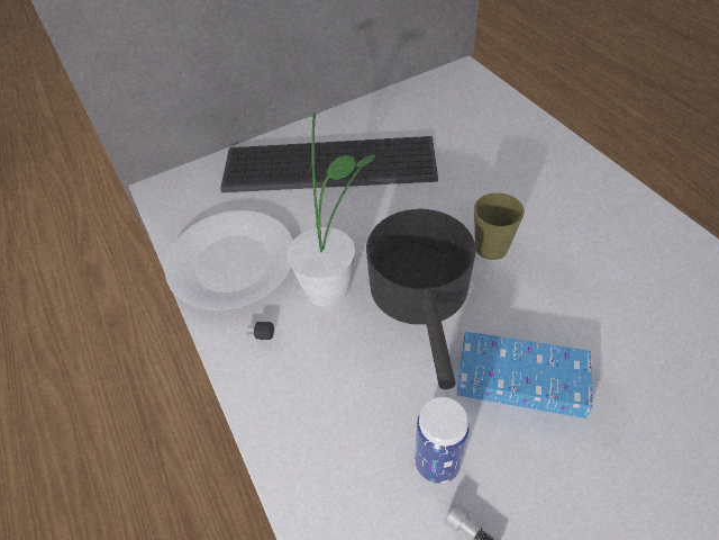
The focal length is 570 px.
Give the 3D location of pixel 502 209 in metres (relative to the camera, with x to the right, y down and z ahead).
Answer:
(0.243, -0.103, 0.990)

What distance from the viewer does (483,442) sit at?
31.50 inches

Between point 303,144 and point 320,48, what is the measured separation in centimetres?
20.0

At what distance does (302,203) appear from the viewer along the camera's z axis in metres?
1.120

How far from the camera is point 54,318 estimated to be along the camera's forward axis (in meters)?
1.938

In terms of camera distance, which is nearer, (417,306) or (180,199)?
(417,306)

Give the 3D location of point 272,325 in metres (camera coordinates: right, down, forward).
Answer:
(-0.140, 0.089, 0.916)

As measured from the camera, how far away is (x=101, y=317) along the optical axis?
1931 millimetres

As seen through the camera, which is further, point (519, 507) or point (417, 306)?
point (417, 306)

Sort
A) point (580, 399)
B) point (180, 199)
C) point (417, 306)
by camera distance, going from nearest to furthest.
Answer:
1. point (580, 399)
2. point (417, 306)
3. point (180, 199)

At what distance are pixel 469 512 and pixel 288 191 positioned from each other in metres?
0.682

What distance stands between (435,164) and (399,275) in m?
0.282

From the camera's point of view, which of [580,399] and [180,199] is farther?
[180,199]

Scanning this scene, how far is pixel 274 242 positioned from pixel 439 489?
1.681ft

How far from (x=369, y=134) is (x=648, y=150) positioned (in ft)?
5.122

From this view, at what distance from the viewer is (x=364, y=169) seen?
3.763 feet

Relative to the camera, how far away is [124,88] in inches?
40.96

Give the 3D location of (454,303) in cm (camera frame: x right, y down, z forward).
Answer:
(14.9, 5.2, 90.9)

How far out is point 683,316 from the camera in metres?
0.914

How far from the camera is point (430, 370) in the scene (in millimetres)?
874

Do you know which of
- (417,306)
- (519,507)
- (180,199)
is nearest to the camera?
(519,507)

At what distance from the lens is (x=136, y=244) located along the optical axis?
2142 millimetres

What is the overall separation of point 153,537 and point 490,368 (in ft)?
3.667
